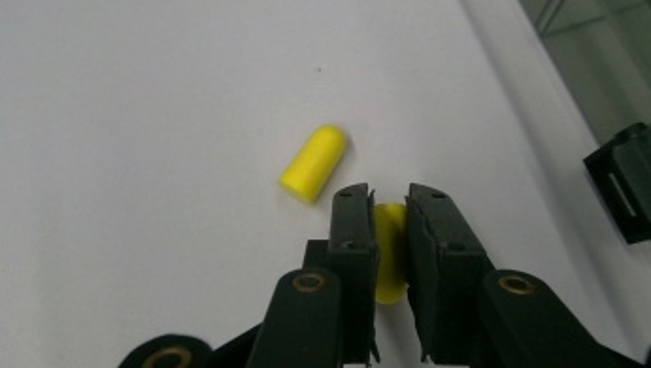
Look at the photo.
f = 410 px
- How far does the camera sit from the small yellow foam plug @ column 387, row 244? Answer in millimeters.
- 89 millimeters
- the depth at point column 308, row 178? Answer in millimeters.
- 118 millimeters
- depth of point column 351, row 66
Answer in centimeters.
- 14.0 centimeters
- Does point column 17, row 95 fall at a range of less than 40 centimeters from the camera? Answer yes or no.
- Yes
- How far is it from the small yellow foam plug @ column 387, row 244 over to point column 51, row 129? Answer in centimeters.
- 12.7 centimeters
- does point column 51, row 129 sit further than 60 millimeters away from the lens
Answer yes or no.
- Yes
